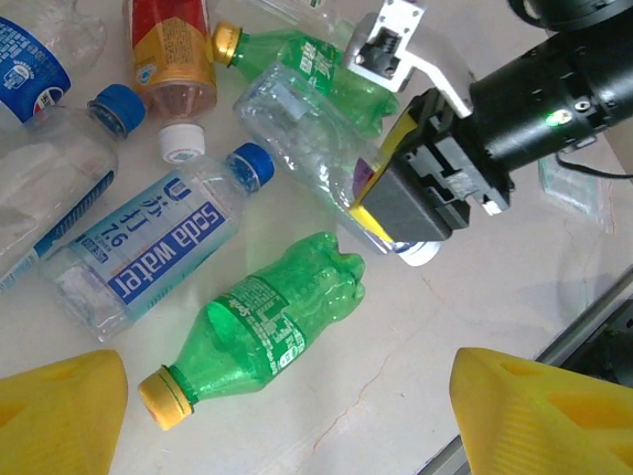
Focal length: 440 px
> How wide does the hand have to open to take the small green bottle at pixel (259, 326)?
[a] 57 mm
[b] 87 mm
a
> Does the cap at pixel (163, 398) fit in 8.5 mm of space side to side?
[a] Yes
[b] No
b
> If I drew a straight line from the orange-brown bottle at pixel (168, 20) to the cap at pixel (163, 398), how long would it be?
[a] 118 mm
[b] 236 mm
b
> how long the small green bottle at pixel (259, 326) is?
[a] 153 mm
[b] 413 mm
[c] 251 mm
a
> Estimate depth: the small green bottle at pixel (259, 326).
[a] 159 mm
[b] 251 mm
b
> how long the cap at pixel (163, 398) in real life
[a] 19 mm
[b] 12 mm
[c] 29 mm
c
